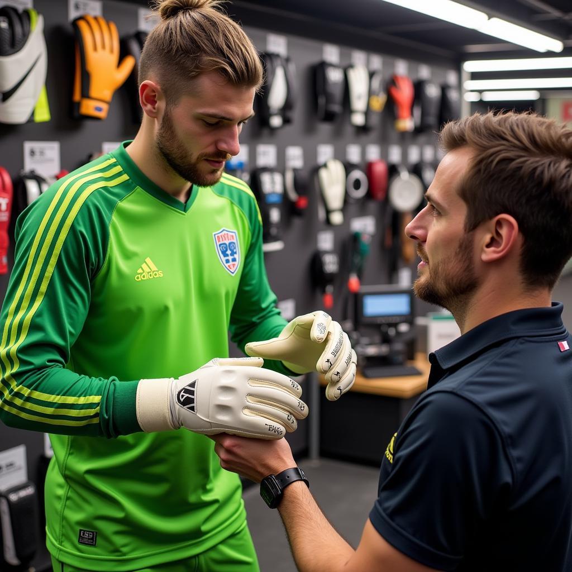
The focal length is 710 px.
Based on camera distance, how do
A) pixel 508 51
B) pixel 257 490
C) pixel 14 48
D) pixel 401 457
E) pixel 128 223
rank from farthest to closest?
1. pixel 508 51
2. pixel 257 490
3. pixel 14 48
4. pixel 128 223
5. pixel 401 457

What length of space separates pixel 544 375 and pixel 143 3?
2.72 meters

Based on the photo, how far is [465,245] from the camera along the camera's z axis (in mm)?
1205

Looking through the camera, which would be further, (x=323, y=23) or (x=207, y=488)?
(x=323, y=23)

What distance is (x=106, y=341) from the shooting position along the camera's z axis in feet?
5.13

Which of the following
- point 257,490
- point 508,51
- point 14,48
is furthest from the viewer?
point 508,51

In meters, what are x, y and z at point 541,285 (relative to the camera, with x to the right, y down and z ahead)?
(0.42, 0.00, 1.18)

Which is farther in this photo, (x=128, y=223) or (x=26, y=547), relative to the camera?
(x=26, y=547)

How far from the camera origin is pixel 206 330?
1730 mm

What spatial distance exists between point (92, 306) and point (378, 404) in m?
2.95

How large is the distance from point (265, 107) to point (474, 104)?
39.7ft

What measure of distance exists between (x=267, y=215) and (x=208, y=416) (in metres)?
2.54

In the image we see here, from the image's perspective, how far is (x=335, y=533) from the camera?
1239 millimetres

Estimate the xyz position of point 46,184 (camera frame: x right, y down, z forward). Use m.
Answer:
(-0.92, -0.39, 2.75)

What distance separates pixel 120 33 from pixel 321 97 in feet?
4.96

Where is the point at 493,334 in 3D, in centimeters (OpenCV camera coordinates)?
(33, 8, 115)

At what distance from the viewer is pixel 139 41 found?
9.97 ft

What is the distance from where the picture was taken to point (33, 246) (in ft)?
4.81

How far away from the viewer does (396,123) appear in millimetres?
5133

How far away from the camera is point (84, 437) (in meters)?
1.61

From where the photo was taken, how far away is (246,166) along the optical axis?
388 cm

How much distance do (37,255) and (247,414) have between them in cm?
54

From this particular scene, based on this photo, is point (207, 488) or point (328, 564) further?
point (207, 488)
